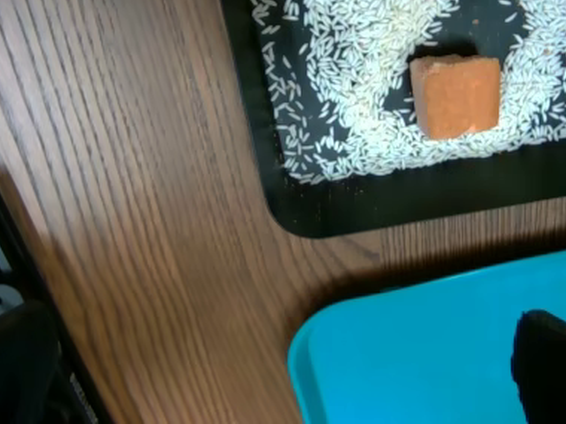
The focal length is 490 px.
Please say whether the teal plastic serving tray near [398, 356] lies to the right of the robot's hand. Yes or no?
yes
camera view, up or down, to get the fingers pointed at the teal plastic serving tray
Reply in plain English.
Go down to aim at the teal plastic serving tray.
